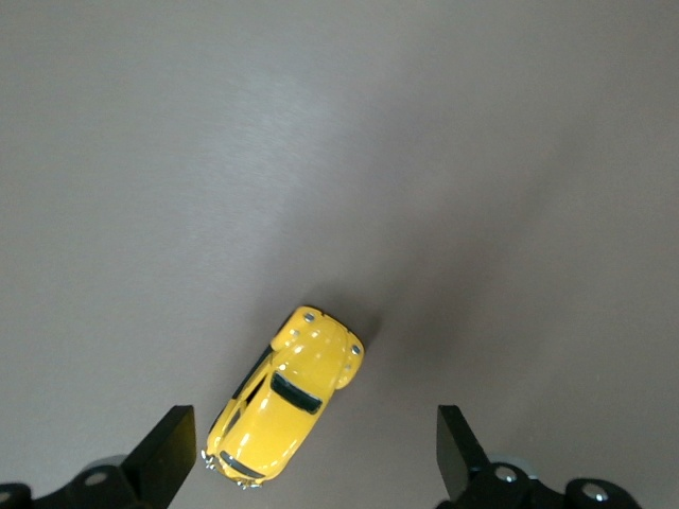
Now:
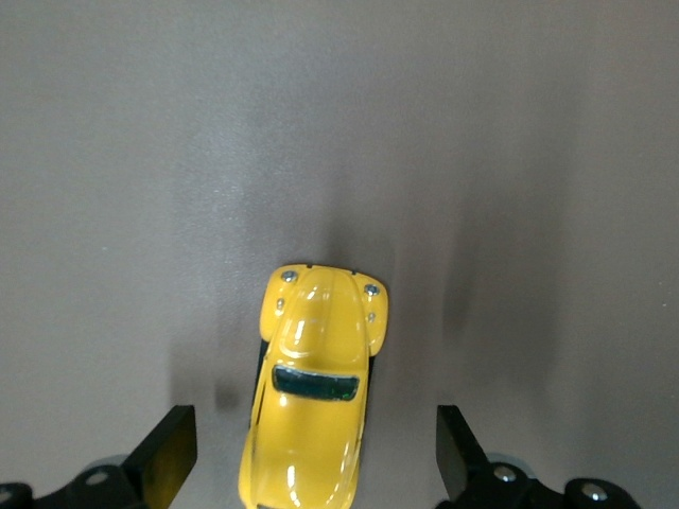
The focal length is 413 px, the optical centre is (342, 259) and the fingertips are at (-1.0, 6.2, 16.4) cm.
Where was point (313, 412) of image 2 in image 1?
[287, 411]
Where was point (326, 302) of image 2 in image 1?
[325, 345]
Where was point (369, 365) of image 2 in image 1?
[332, 395]
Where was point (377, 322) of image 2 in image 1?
[349, 371]
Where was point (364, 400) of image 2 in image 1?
[318, 417]
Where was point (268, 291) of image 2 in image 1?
[291, 320]
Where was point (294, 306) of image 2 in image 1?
[304, 339]
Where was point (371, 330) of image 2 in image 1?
[344, 373]
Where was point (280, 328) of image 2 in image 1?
[289, 348]
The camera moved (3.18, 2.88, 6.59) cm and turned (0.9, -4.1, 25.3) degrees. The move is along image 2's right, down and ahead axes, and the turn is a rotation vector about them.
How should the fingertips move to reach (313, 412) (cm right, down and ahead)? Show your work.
Same point in image 1: (287, 411)
Lens distortion: small
With the camera's turn undone = (287, 411) rotated by (-0.9, 4.1, -25.3) degrees = (387, 421)
Disparity in x = 387 − 313 = 74 px
Pixels from centre = 387 − 342 = 45 px
Depth = (focal length × move right − pixels from centre × move ahead) / disparity = (413 × 3.18 − 45 × 6.59) / 74 = (1313.34 − 296.55) / 74 = 1016.79 / 74 = 13.7 cm
Right of the camera = (x − centre x) × depth / focal length = (313 − 342) × 13.7 / 413 = -1.0 cm
Down from the camera = (y − centre y) × depth / focal length = (412 − 259) × 13.7 / 413 = 5.1 cm
Offset = (right, down, depth) − fingertips = (-1.0, 5.1, 13.7) − (-1.0, 6.2, 16.4) = (0.0, -1.1, -2.7) cm
Between the fingers? maybe
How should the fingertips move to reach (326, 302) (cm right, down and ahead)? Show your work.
Same point in image 1: (325, 345)
Lens distortion: small
With the camera's turn undone = (325, 345) rotated by (-0.9, 4.1, -25.3) degrees = (394, 344)
Disparity in x = 394 − 326 = 68 px
Pixels from centre = 394 − 342 = 52 px
Depth = (focal length × move right − pixels from centre × move ahead) / disparity = (413 × 3.18 − 52 × 6.59) / 68 = (1313.34 − 342.68) / 68 = 970.66 / 68 = 14.3 cm
Right of the camera = (x − centre x) × depth / focal length = (326 − 342) × 14.3 / 413 = -0.6 cm
Down from the camera = (y − centre y) × depth / focal length = (302 − 259) × 14.3 / 413 = 1.5 cm
Offset = (right, down, depth) − fingertips = (-0.6, 1.5, 14.3) − (-1.0, 6.2, 16.4) = (0.4, -4.7, -2.1) cm
Between the fingers? no
